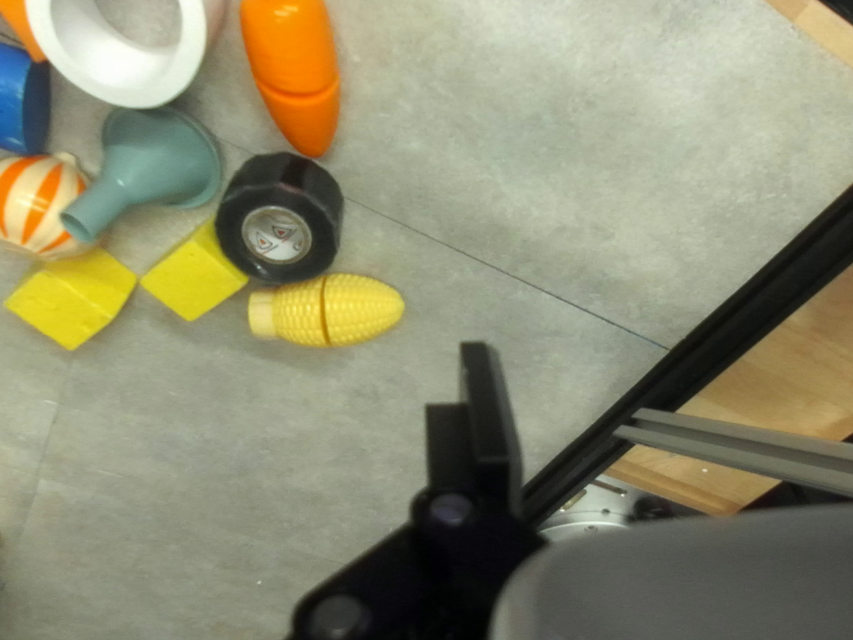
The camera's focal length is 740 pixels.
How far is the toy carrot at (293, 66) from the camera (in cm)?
28.7
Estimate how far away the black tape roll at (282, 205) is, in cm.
34.7
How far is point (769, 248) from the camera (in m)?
0.37
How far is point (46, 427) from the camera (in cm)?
49.0
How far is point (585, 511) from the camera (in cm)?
53.2
